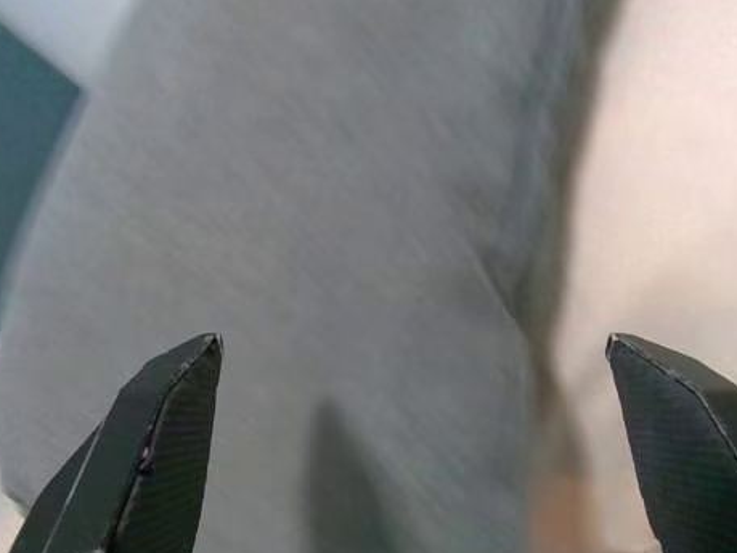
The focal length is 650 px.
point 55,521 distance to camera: 7.1 cm
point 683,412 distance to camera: 9.1 cm
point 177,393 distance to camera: 8.9 cm
